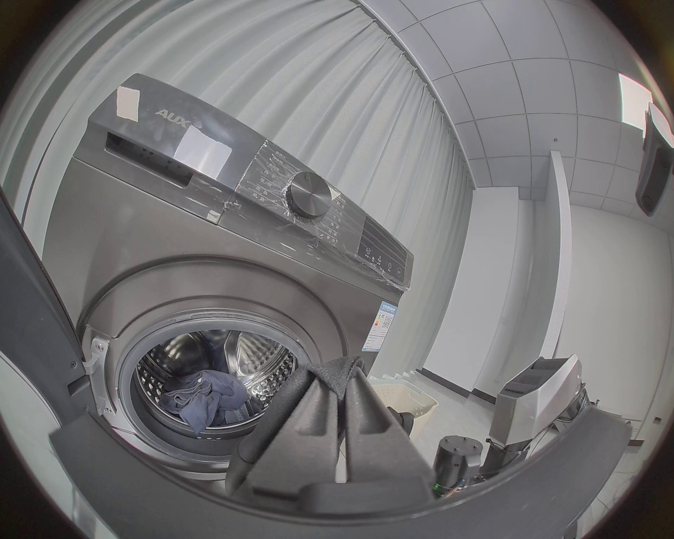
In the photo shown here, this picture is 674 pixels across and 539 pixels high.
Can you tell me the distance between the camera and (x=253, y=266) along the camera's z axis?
0.672 feet

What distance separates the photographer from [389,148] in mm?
1059

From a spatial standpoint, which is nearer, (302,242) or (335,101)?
(302,242)

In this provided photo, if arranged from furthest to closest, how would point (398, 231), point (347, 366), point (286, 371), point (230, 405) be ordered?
point (398, 231) > point (286, 371) > point (230, 405) > point (347, 366)

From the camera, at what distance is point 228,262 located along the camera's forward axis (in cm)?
18.7

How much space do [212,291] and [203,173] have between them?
0.423 feet

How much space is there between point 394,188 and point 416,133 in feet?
2.168

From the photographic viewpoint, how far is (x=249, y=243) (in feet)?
0.627

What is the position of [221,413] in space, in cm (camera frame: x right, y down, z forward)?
(-29.9, 37.5, 34.3)

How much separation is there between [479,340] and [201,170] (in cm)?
267.0

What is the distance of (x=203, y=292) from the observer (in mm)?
180

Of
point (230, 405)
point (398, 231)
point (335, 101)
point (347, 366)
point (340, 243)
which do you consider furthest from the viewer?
point (398, 231)

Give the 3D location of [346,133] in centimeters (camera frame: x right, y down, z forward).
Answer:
(5.4, -74.3, 85.7)

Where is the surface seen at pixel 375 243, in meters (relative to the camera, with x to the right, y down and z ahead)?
(0.066, -0.044, 0.307)

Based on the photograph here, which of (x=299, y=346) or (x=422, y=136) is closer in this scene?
(x=299, y=346)

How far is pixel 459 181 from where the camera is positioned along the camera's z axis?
1954mm

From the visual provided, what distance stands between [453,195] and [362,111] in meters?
1.537

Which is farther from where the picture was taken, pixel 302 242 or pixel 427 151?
pixel 427 151

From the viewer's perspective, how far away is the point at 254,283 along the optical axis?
212 mm

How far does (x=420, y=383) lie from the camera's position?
1840mm

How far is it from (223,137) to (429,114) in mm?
2114

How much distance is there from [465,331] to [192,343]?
260.0 centimetres

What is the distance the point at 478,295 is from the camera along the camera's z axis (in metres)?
1.964
